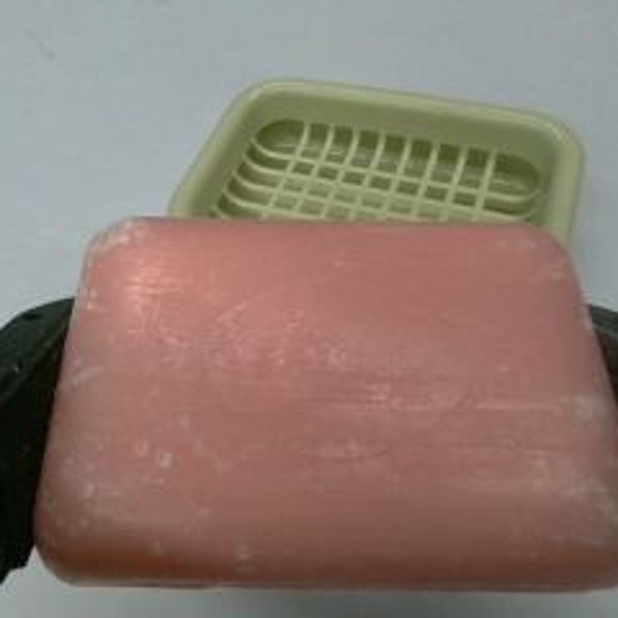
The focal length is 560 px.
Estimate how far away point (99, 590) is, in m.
0.154
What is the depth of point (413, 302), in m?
0.076
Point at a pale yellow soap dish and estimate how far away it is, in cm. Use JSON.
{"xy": [397, 160], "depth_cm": 20.8}
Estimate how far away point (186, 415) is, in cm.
6.8
